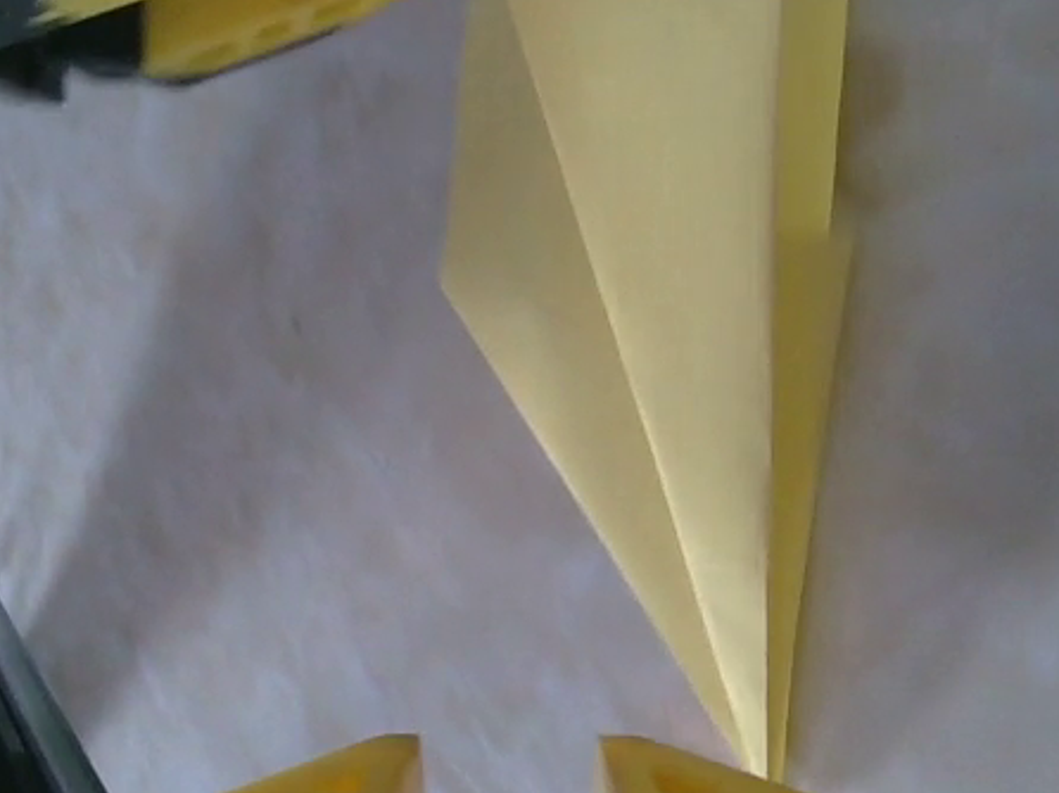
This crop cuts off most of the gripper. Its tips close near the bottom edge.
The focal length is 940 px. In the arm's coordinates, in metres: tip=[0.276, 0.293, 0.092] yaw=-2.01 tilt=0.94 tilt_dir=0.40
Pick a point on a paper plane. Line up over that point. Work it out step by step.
Paper plane: pixel (668, 207)
Going straight down, the gripper lands at: (866, 691)
Gap right in the picture: about -0.028 m
Gap up in the picture: about 0.086 m
Picture right, in the arm's axes = (cos(yaw), sin(yaw)) = (cos(-2.01), sin(-2.01)) = (-0.425, -0.905)
Picture up, in the arm's axes = (-sin(yaw), cos(yaw)) = (0.905, -0.425)
Move = gap right * picture right + gap up * picture up = -0.028 * (-0.425, -0.905) + 0.086 * (0.905, -0.425) = (0.090, -0.011) m
Goal = tip + move = (0.276, 0.293) + (0.090, -0.011) = (0.366, 0.282) m
Length of the move = sqrt(0.090^2 + (-0.011)^2) = 0.091 m
Lined up to begin with (within 0.02 m)? 0.091 >= 0.02, so no
